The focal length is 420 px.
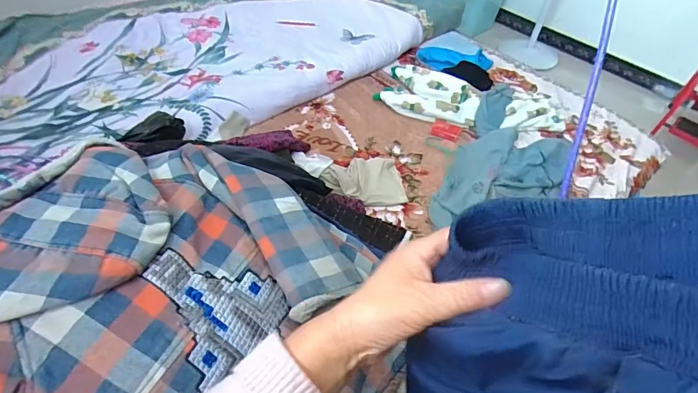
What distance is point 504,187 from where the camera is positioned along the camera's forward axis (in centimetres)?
110.7

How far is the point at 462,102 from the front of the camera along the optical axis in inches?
52.18

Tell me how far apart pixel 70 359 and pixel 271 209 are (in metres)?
0.277

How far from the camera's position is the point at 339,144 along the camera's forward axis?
1210 mm

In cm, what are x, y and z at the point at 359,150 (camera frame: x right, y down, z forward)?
(2.9, -13.2, 120.9)

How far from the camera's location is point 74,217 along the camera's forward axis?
47.2 centimetres

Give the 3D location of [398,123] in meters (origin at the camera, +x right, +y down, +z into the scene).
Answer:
(0.154, -0.225, 1.308)

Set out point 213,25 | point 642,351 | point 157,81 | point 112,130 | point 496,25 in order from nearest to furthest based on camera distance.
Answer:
point 642,351, point 112,130, point 157,81, point 213,25, point 496,25

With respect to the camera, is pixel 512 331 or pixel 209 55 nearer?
pixel 512 331

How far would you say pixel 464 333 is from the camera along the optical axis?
10.67 inches

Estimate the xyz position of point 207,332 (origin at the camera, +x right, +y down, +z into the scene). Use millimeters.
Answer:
(-153, 147, 456)

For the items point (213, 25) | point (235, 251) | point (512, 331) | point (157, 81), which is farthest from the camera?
point (213, 25)

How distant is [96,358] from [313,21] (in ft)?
4.491

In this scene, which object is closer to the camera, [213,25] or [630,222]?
[630,222]

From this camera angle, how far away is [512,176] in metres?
1.135

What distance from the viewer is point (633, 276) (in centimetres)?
20.8

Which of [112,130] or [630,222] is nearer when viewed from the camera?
[630,222]

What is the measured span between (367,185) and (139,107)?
645mm

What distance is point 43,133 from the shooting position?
972 millimetres

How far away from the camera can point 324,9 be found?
5.095ft

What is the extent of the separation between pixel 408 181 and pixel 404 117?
11.16 inches

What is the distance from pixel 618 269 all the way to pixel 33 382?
45.7 centimetres

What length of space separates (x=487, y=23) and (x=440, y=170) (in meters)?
1.830
